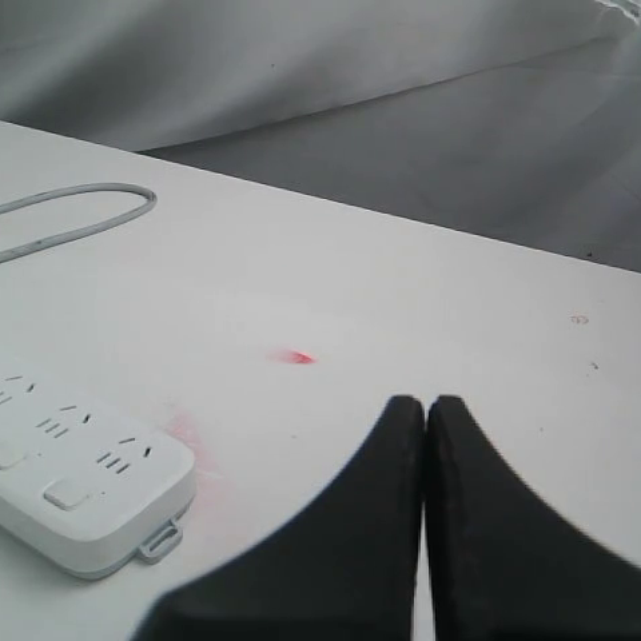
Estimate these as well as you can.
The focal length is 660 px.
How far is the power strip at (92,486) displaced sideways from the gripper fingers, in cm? About 14cm to the left, I think.
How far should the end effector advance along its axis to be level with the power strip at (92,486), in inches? Roughly 5in ahead of the tips.
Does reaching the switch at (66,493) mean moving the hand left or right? Hmm, left.
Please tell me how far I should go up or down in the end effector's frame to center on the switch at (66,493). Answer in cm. Shift 10cm down.
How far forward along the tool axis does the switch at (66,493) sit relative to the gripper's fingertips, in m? Looks like 0.13m.
